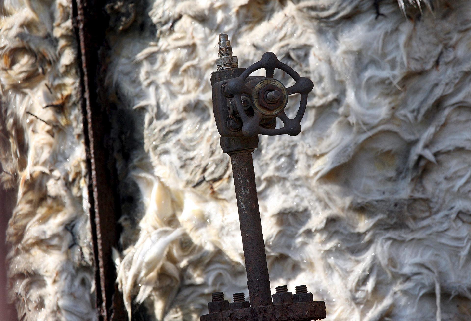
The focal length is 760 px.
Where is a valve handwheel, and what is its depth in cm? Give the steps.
Position in the image: (270, 97)
Opposite edges: (264, 54), (274, 134)
Span in pixels = sqrt((274 - 264)**2 + (134 - 54)**2) = 81 px
Actual span ~ 7.8 cm
Distance = focal length * actual span / span in pixels = 760 * 7.8 / 81 = 73.2 cm
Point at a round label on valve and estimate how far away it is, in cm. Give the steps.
Position in the image: (269, 97)
Opposite edges: (268, 78), (271, 116)
Span in pixels = sqrt((271 - 268)**2 + (116 - 78)**2) = 38 px
Actual span ~ 3.7 cm
Distance = focal length * actual span / span in pixels = 760 * 3.7 / 38 = 74.0 cm
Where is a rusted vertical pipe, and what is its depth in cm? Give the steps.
Position in the image: (250, 228)
Opposite edges: (241, 151), (262, 304)
Span in pixels = sqrt((262 - 241)**2 + (304 - 151)**2) = 154 px
Actual span ~ 15.5 cm
Distance = focal length * actual span / span in pixels = 760 * 15.5 / 154 = 76.5 cm
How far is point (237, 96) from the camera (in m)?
0.727
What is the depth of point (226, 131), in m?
0.749
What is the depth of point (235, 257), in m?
0.969
